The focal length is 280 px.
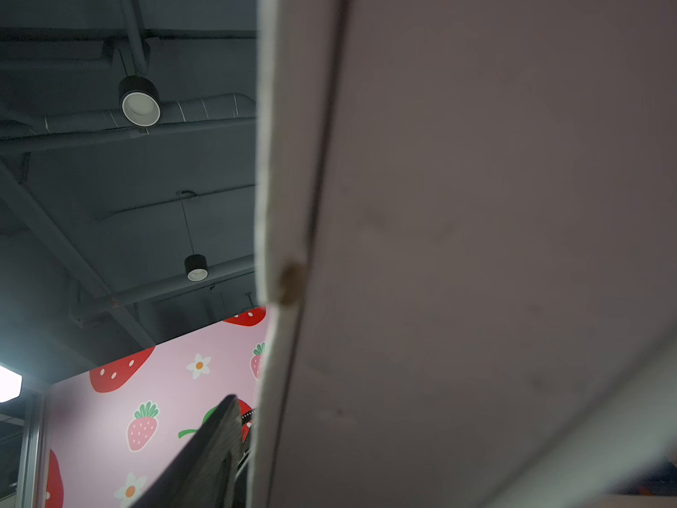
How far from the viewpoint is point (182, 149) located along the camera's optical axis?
7.673 ft

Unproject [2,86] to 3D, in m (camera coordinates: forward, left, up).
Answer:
(1.404, 1.789, 0.836)

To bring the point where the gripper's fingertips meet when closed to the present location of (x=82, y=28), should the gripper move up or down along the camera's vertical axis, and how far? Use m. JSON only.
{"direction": "up", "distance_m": 1.167}

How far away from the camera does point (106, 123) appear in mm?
1378

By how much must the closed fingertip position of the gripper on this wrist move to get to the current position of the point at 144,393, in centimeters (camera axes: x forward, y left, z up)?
(62.0, 49.5, -28.7)

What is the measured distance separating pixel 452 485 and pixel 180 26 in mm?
2260

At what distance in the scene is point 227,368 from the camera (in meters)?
0.785

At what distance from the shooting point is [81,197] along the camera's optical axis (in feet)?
7.259

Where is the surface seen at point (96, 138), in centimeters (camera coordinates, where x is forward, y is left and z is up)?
(141.4, 126.9, 56.6)

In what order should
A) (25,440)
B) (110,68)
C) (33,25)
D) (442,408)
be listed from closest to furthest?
(442,408) < (25,440) < (33,25) < (110,68)

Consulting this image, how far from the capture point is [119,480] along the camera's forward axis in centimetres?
61.8

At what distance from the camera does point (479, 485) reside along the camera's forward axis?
64 millimetres

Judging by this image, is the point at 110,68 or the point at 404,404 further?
the point at 110,68

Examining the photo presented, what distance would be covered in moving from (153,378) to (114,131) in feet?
4.411

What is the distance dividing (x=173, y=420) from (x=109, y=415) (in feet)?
0.500

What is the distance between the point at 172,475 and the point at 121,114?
1860 mm

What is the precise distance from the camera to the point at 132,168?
7.390 feet

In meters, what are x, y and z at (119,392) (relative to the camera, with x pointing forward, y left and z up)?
(0.705, 0.561, -0.331)

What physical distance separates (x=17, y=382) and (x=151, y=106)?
3.973 ft

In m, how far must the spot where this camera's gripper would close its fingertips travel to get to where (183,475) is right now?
0.044

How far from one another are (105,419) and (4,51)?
182.0 centimetres

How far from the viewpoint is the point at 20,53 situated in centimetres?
132.7

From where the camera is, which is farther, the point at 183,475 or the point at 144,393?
the point at 144,393

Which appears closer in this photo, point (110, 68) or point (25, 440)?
point (25, 440)

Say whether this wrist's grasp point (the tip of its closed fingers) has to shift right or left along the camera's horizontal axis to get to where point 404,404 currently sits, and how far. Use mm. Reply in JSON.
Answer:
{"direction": "right", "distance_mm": 18}

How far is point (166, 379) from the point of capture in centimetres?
74.2

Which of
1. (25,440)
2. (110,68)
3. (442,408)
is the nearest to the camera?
(442,408)
